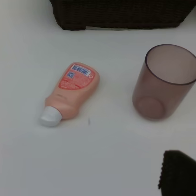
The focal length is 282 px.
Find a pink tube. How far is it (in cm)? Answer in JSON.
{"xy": [71, 92], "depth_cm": 41.3}
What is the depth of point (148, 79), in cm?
36.5
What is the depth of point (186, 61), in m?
0.379
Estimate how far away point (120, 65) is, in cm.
49.1
